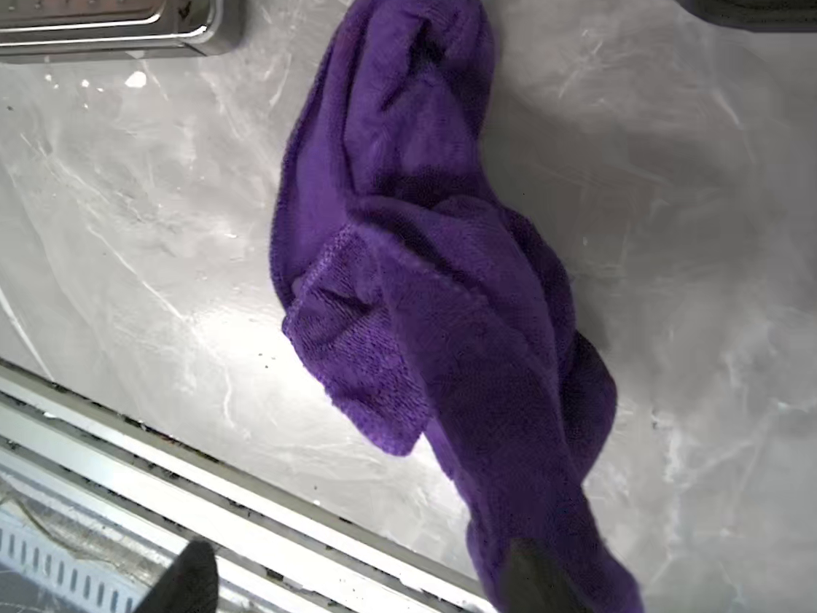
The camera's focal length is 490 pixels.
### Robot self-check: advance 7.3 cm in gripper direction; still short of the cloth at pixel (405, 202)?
yes

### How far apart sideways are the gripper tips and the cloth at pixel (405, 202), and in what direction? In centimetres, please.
2 cm right

